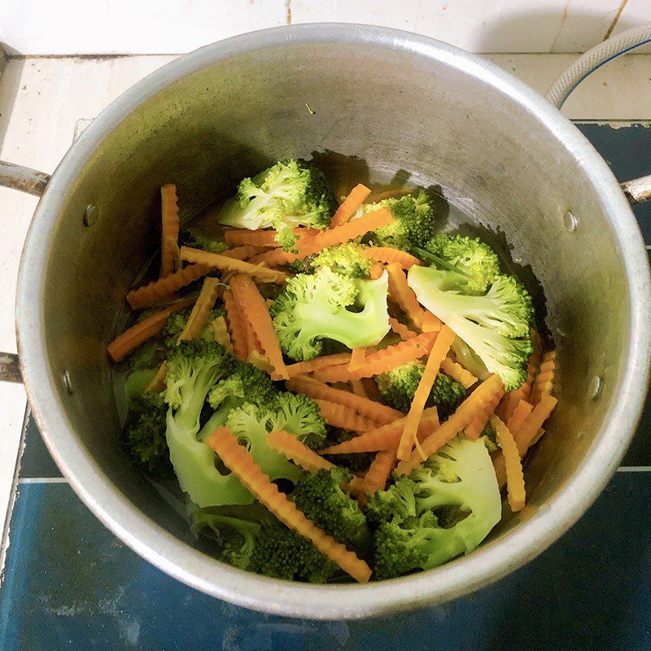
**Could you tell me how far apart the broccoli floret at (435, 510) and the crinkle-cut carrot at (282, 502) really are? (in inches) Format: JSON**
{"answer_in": 2.6}

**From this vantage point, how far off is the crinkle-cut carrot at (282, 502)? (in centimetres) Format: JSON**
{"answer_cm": 33.4}

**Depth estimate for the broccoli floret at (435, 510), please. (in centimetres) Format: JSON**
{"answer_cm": 36.0}

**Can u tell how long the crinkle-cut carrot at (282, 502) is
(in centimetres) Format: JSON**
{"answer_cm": 7.9}

